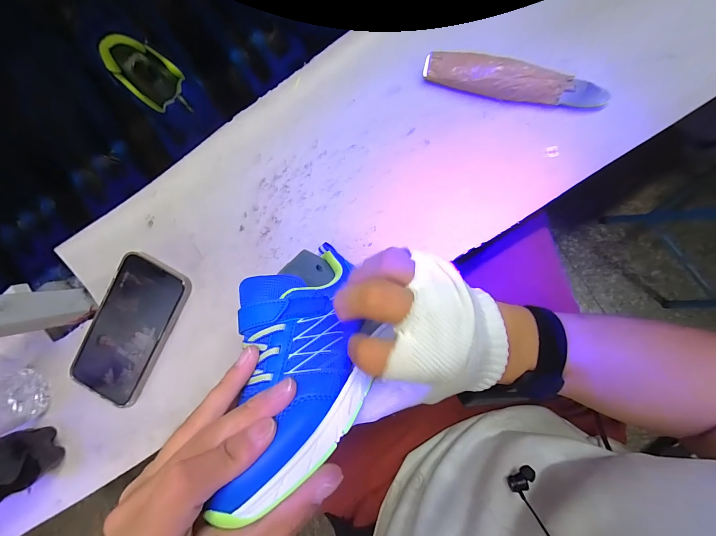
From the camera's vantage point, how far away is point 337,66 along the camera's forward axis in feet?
1.038

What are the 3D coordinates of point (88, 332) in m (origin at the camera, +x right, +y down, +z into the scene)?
(-0.302, 0.073, 0.339)

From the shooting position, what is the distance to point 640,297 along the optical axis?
98.2 cm

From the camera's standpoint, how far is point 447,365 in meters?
0.176

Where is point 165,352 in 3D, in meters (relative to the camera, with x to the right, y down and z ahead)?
(-0.217, 0.096, 0.341)

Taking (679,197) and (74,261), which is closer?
(74,261)

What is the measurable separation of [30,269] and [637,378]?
0.744m

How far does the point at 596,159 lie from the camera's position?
28.5cm

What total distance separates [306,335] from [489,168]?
0.797 ft

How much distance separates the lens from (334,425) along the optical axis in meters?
0.178

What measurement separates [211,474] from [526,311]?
243 mm

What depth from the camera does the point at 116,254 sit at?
1.108ft

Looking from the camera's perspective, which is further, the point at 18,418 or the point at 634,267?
the point at 634,267

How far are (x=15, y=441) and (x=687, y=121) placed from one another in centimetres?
150.0

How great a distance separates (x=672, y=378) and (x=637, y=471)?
8.8 centimetres

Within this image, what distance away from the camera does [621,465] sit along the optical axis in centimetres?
22.3

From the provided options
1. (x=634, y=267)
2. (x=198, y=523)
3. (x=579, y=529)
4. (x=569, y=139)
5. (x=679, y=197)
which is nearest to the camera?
(x=198, y=523)

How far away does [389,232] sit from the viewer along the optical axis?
31.4 cm

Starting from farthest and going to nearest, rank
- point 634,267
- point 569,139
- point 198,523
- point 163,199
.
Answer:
point 634,267 > point 163,199 > point 569,139 > point 198,523

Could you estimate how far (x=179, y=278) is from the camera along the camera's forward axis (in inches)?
12.82

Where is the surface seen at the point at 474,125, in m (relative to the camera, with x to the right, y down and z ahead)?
(0.116, -0.142, 0.299)

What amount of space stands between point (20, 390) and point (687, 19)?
0.764 meters

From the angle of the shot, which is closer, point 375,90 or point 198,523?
point 198,523
